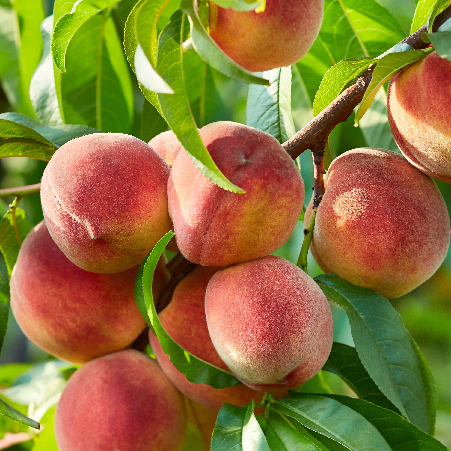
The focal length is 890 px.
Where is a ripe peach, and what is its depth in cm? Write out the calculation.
Position in the image: (74, 301)
Endpoints: (13, 273), (140, 332)
Size in the image = √((140 - 13)² + (332 - 273)²) = 140 px
Physical size ≈ 7.4 cm
Distance from the camera = focal length · physical size / size in the image = 890 · 7.4 / 140 = 47.0 cm
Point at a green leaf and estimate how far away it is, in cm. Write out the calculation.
Position in the image: (182, 105)
Endpoints: (163, 30), (222, 188)
Size in the image = √((222 - 163)² + (188 - 30)²) = 169 px
Physical size ≈ 7.1 cm
Distance from the camera = focal length · physical size / size in the image = 890 · 7.1 / 169 = 37.4 cm
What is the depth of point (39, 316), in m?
0.469
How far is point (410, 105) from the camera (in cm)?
41.7
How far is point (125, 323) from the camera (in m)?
0.472
